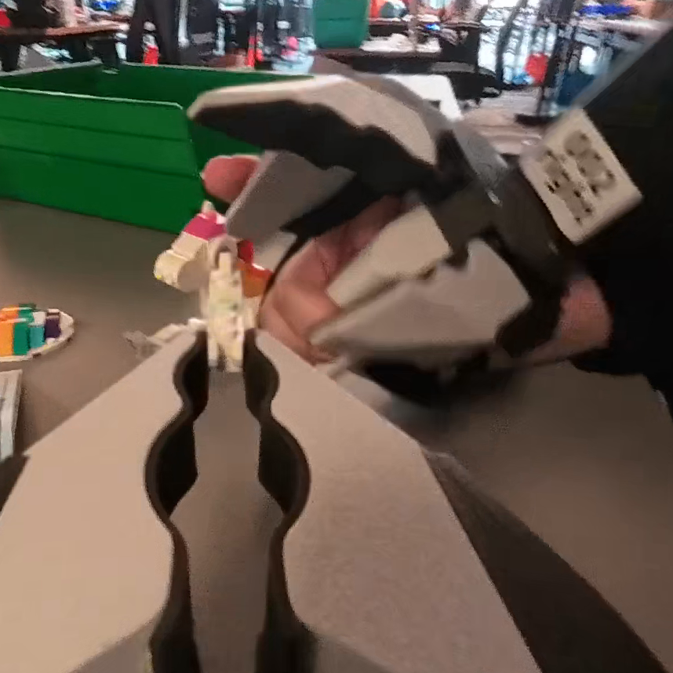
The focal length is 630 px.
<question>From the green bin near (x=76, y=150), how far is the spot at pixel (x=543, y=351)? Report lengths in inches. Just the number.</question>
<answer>15.9</answer>
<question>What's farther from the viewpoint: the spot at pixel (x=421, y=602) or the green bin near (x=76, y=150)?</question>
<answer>green bin near (x=76, y=150)</answer>
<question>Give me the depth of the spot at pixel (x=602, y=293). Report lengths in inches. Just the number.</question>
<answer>13.1</answer>
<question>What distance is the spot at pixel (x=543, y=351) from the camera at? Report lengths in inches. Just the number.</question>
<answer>13.9</answer>
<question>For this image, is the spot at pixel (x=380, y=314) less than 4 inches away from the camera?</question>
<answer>no</answer>
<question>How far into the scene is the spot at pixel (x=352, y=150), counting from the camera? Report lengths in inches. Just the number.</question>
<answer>7.7</answer>
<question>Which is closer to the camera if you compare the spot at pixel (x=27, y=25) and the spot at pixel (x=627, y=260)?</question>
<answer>spot at pixel (x=627, y=260)</answer>
